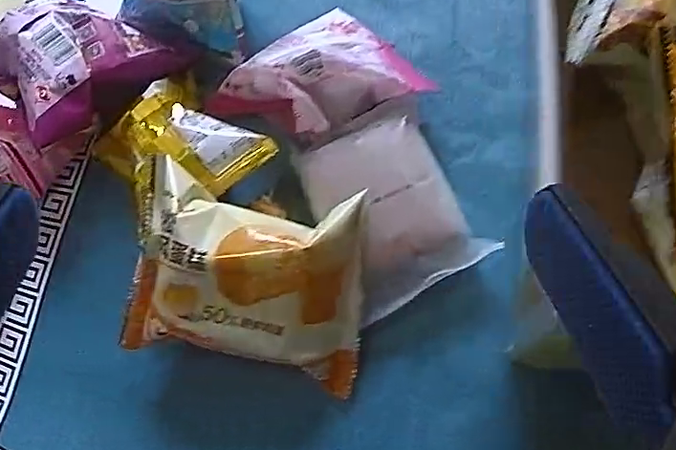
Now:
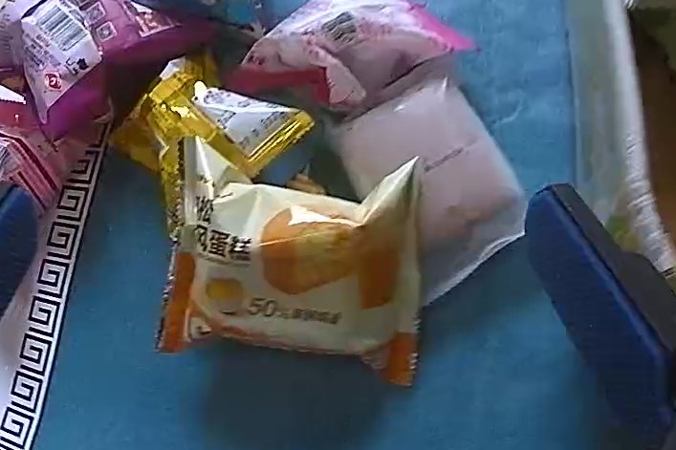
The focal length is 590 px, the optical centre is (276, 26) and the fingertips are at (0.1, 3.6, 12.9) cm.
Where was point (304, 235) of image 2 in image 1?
[255, 252]
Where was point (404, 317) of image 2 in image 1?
[346, 335]
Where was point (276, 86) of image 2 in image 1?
[249, 111]
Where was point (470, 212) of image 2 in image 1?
[417, 243]
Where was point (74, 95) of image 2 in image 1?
[61, 107]
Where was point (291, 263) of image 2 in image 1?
[242, 276]
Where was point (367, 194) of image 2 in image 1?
[320, 219]
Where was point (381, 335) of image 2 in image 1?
[322, 350]
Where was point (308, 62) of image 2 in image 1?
[276, 93]
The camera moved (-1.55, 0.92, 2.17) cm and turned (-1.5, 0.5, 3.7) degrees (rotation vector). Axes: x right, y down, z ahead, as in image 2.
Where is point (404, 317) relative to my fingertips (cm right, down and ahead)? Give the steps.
In image 1: (346, 335)
Lens distortion: too large to triangulate
Estimated depth ≈ 21.4 cm
Right of the camera ≈ 5.2 cm
Down from the camera ≈ 11.8 cm
From the fingertips = (right, down, depth) - fingertips = (5.2, 11.8, 21.4) - (0.1, 3.6, 12.9) = (5.1, 8.2, 8.5) cm
Between the fingers? no
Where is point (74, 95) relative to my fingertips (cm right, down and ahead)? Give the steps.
In image 1: (61, 107)
Lens distortion: too large to triangulate
Estimated depth ≈ 28.8 cm
Right of the camera ≈ -10.4 cm
Down from the camera ≈ 3.5 cm
From the fingertips = (right, down, depth) - fingertips = (-10.4, 3.5, 28.8) - (0.1, 3.6, 12.9) = (-10.5, -0.1, 15.9) cm
Between the fingers? no
